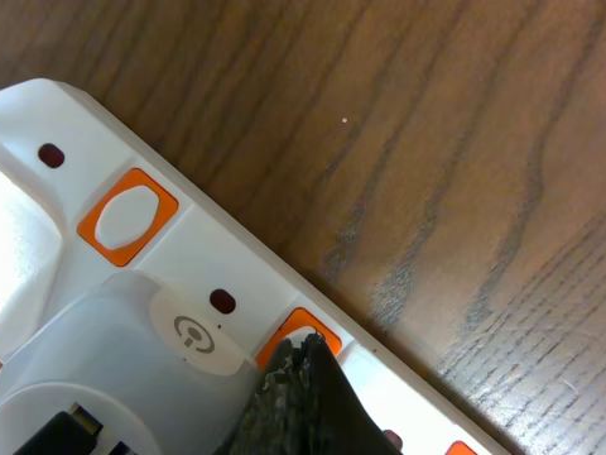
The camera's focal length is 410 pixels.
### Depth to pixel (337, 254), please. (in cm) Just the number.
12.1

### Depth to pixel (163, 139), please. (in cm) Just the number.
11.8

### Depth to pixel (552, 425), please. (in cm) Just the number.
12.7

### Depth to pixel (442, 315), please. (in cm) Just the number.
12.3

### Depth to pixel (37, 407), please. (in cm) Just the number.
6.5

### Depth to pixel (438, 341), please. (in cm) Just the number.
12.4

